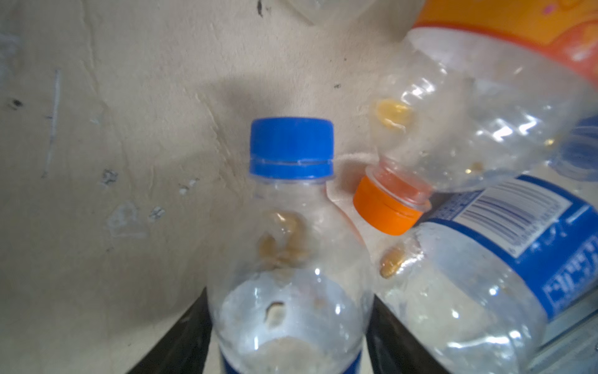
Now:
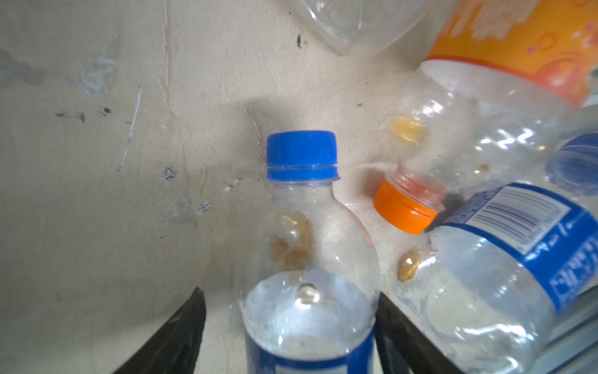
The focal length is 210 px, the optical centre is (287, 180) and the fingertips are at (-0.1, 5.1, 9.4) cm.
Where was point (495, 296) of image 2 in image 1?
[482, 305]
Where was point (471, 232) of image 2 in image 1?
[458, 231]
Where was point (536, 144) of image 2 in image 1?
[542, 136]
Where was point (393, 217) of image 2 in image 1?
[373, 218]
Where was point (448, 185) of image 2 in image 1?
[435, 183]
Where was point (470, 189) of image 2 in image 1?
[460, 188]
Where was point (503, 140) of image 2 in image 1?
[500, 131]
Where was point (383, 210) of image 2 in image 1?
[362, 209]
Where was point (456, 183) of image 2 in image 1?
[444, 182]
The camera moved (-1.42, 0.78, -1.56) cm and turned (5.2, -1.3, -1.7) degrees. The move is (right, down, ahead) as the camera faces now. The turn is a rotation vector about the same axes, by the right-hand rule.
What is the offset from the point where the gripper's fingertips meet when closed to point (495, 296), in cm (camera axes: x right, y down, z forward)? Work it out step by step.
In image 1: (482, 305)
Lens distortion: small
Corrected for the turn = (482, 305) rotated by (-5.2, 1.3, 1.7) degrees = (500, 342)
Disparity in y = 342 − 296 = 46 px
Pixels from centre = 342 − 180 = 162 px
Depth = (focal length × move down − pixels from centre × move ahead) / disparity = (210 × 0.78 − 162 × (-1.56)) / 46 = (163.8 − (-252.72)) / 46 = 416.52 / 46 = 9.1 cm
Right of the camera ≈ 9.0 cm
Down from the camera ≈ 4.7 cm
Offset = (right, down, depth) − fingertips = (9.0, 4.7, 9.1) − (-0.1, 5.1, 9.4) = (9.1, -0.4, -0.3) cm
Is that point where the fingertips would close? no
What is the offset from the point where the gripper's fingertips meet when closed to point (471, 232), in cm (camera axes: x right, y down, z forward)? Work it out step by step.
In image 1: (458, 231)
Lens distortion: small
Corrected for the turn = (458, 231) rotated by (-5.2, 1.3, 1.7) degrees = (469, 258)
Disparity in y = 258 − 232 = 26 px
Pixels from centre = 258 − 180 = 78 px
Depth = (focal length × move down − pixels from centre × move ahead) / disparity = (210 × 0.78 − 78 × (-1.56)) / 26 = (163.8 − (-121.68)) / 26 = 285.48 / 26 = 11.0 cm
Right of the camera = (x − centre x) × depth / focal length = (471 − 287) × 11.0 / 210 = 9.6 cm
Down from the camera = (y − centre y) × depth / focal length = (232 − 180) × 11.0 / 210 = 2.7 cm
Offset = (right, down, depth) − fingertips = (9.6, 2.7, 11.0) − (-0.1, 5.1, 9.4) = (9.7, -2.4, 1.6) cm
Is that point where the fingertips would close? no
